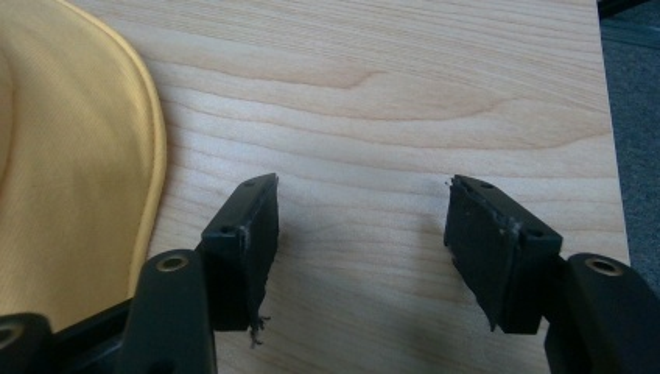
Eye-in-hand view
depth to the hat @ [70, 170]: 4in.
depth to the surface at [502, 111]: 5in.
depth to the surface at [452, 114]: 5in.
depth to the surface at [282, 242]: 4in.
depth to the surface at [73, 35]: 5in.
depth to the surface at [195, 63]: 6in.
